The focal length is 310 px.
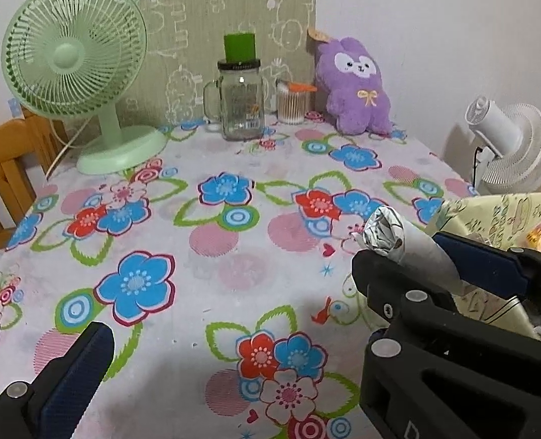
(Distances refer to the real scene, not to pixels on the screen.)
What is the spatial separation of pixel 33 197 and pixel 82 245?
1.470ft

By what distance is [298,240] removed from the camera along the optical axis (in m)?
0.32

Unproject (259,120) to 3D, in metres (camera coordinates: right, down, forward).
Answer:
(-0.016, -0.168, 0.508)

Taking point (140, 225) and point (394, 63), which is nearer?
point (140, 225)

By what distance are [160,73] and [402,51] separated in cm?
55.0

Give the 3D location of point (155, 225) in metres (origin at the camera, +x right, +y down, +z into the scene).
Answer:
(-0.133, 0.006, 0.343)

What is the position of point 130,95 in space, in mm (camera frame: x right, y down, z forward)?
(-278, -258, 548)

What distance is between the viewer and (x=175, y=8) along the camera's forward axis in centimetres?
46.8

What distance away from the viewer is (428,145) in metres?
0.79

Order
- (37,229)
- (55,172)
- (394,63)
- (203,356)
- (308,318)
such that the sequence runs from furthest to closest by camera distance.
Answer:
1. (394,63)
2. (55,172)
3. (37,229)
4. (308,318)
5. (203,356)

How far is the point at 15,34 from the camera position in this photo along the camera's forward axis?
246 mm

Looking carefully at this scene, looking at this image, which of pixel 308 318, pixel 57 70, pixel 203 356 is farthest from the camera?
pixel 57 70

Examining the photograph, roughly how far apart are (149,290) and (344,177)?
0.30 meters

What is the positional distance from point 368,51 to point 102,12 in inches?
21.65

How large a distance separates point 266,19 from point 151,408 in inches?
25.25

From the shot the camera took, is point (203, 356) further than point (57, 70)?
No

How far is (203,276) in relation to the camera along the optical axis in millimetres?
282

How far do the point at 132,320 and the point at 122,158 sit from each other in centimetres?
31.0

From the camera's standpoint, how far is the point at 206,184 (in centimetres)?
41.1

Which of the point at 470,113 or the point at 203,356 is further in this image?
the point at 470,113

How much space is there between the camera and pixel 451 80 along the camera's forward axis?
26.75 inches

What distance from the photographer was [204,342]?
22.7 cm

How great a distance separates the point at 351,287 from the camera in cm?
27.2
